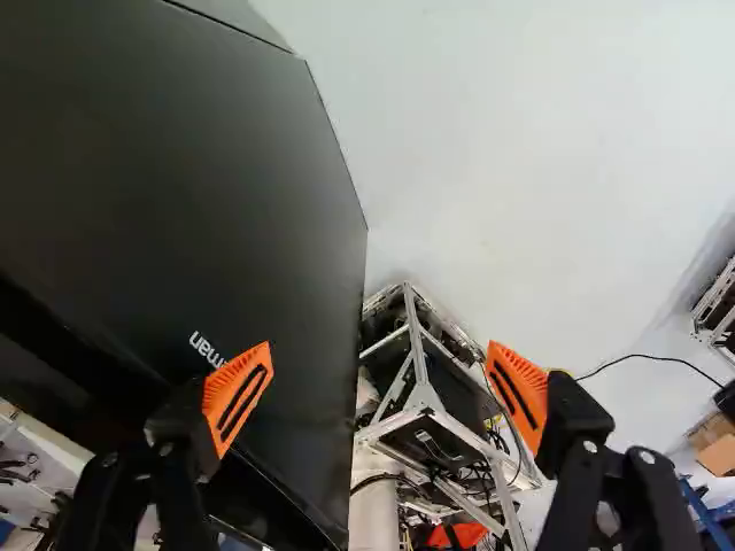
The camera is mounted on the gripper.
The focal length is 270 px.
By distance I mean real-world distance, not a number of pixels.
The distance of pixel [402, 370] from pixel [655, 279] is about 43.2 inches.
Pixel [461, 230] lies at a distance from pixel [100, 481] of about 37.0 inches.
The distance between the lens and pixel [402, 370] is 25.9 inches.
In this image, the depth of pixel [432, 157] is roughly 31.1 inches.
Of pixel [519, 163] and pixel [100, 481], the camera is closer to pixel [100, 481].
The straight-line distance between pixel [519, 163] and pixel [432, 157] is 10.2 inches.
